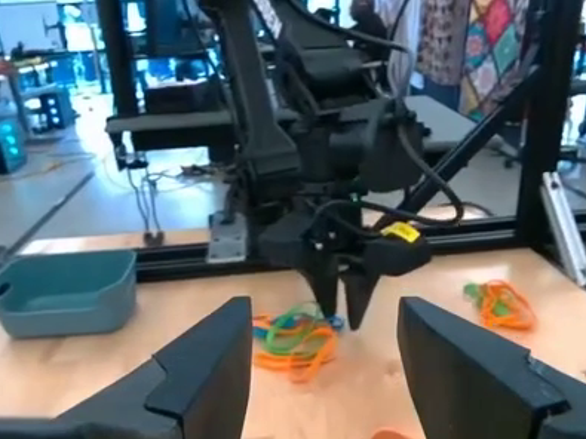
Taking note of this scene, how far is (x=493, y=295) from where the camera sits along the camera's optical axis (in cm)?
52.8

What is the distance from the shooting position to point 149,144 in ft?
3.230

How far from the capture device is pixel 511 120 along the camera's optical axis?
606 millimetres

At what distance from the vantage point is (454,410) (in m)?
0.081

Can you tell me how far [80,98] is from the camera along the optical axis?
17.443 feet

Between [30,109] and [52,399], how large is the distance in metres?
5.557

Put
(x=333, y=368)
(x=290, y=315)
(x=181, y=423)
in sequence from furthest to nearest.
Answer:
(x=290, y=315), (x=333, y=368), (x=181, y=423)

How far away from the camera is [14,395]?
0.434 meters

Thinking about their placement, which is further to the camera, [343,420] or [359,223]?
[359,223]

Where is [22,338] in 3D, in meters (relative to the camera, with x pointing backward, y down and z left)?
(-0.518, 0.132, 0.299)

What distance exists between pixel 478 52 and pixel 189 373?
11.999ft

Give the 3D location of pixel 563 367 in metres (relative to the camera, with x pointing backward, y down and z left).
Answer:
(-0.434, 0.135, -0.246)

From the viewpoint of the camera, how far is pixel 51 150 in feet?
16.661

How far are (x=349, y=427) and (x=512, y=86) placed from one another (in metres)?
0.452

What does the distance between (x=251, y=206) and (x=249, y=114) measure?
112 mm

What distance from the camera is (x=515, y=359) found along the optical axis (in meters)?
0.073

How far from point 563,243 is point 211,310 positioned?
0.439 meters

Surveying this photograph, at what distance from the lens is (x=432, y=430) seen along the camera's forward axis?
9.2 centimetres

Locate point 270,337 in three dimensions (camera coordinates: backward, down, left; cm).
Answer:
(-49.1, 12.2, 2.3)

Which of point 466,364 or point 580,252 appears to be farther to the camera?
point 580,252

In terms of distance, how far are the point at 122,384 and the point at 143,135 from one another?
3.167 feet

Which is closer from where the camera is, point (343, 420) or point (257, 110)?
point (343, 420)

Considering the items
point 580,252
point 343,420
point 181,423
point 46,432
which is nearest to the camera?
point 46,432
